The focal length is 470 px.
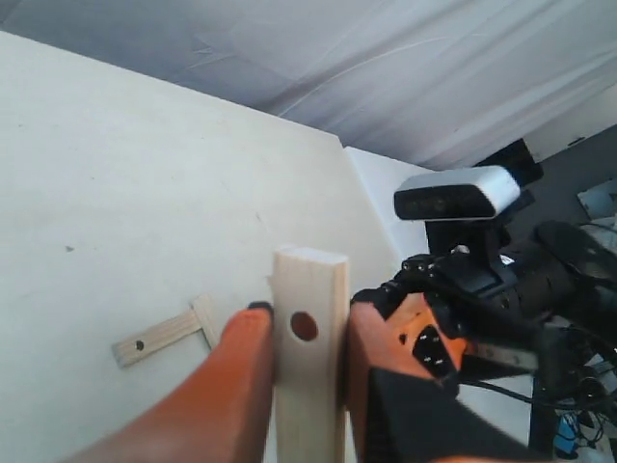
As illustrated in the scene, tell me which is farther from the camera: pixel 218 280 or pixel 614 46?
pixel 614 46

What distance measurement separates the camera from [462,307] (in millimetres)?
295

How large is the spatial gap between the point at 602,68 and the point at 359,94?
1175 millimetres

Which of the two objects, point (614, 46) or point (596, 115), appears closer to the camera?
point (614, 46)

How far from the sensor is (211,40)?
0.744 meters

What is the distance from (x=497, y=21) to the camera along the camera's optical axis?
1.088 meters

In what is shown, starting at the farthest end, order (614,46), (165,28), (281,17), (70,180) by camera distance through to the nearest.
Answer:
(614,46) > (281,17) > (165,28) > (70,180)

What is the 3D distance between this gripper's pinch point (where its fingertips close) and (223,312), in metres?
0.347

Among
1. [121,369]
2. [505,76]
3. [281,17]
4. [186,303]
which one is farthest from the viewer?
[505,76]

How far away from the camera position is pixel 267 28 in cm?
77.4

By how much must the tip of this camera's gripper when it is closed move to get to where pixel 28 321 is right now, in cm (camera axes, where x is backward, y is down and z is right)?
(-17.9, 3.8, -17.5)

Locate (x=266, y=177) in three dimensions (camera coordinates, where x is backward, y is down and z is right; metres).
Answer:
(-0.661, -0.045, -0.056)

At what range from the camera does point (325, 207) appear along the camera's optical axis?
77.5 centimetres

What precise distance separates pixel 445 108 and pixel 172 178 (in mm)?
1126

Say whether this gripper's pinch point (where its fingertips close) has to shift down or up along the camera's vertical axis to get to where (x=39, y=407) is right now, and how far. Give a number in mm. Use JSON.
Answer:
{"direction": "down", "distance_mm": 83}

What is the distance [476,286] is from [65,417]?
264 mm

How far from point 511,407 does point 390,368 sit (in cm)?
117.0

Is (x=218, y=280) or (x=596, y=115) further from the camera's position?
(x=596, y=115)

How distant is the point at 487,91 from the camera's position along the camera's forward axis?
1455mm

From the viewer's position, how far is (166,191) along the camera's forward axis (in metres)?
0.470

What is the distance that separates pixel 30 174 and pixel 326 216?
1.549 feet

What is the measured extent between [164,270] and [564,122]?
12.799ft

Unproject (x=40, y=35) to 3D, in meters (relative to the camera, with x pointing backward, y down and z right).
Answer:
(-0.611, -0.223, -0.339)

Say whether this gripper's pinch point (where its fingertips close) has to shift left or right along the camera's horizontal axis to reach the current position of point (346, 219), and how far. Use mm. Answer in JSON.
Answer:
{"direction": "right", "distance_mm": 68}

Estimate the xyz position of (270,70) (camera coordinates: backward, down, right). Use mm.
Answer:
(-880, -257, -68)

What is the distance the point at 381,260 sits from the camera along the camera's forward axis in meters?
0.871

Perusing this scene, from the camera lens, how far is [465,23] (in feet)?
3.395
